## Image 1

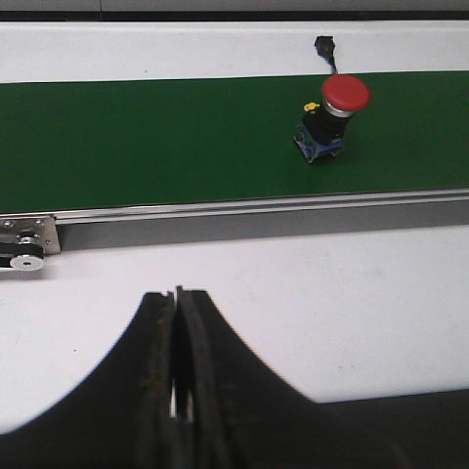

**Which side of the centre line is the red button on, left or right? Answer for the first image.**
right

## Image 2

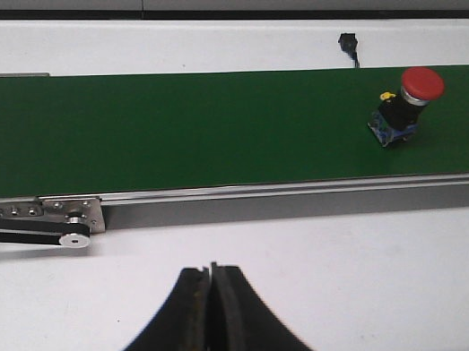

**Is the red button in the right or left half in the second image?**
right

